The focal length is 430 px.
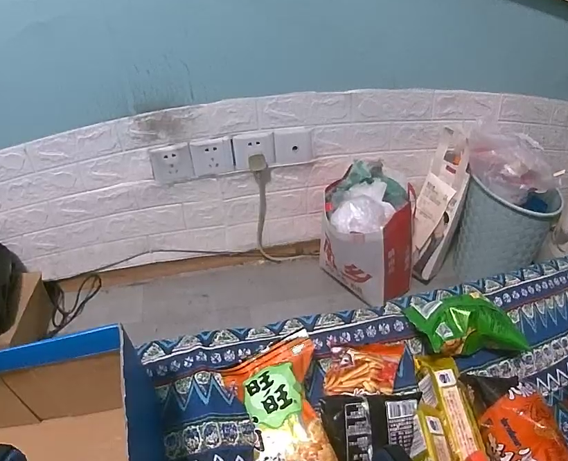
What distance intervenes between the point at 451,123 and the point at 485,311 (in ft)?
2.146

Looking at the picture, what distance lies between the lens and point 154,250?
3.266ft

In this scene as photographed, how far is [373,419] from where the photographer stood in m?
0.297

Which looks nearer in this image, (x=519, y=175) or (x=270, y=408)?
(x=270, y=408)

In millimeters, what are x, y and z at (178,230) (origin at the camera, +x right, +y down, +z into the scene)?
(-244, -3, 974)

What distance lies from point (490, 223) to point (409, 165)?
0.761ft

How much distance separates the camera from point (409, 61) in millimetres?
831

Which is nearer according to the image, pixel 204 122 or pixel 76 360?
pixel 76 360

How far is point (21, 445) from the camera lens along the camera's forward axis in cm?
31.2

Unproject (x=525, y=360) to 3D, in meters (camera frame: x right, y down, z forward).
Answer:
(0.282, 0.126, 0.413)

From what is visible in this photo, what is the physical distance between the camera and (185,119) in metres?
0.819

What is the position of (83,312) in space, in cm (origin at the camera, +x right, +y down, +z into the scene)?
(-48.3, 18.8, 93.2)

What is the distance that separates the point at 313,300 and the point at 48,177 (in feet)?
2.141

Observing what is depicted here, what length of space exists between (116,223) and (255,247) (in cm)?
33.9

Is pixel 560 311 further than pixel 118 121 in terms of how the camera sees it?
No

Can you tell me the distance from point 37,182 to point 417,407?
0.843 meters

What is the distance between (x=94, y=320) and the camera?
912mm

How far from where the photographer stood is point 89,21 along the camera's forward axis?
2.137 feet

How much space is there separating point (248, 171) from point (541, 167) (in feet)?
2.091

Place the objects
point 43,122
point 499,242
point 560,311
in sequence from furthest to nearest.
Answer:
point 499,242 > point 43,122 > point 560,311

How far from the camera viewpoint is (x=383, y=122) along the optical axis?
90.6 centimetres

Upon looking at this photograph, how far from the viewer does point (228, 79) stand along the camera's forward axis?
0.790 meters

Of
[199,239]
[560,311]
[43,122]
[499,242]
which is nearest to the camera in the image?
[560,311]
